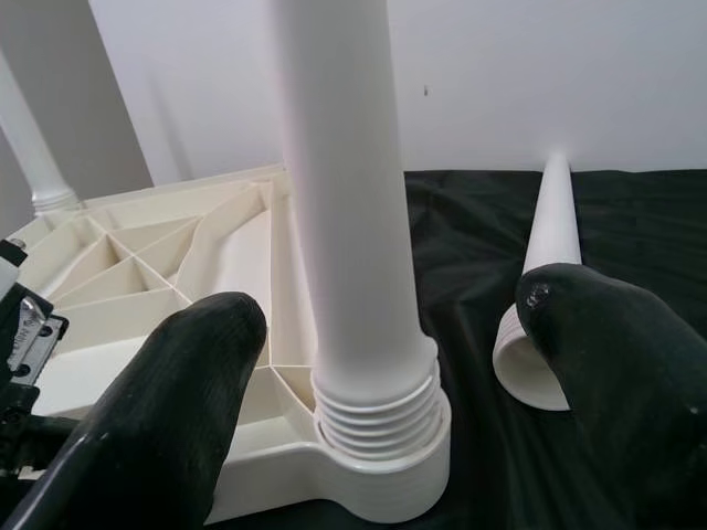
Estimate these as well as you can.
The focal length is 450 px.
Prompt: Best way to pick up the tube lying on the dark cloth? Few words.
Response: Grip across its sides, not lengthwise

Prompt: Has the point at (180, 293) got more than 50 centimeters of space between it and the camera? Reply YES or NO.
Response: NO

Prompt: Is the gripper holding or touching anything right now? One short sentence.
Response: The gripper doesn't seem to be holding anything; its black fingers are open.

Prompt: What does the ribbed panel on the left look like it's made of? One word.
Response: Plastic

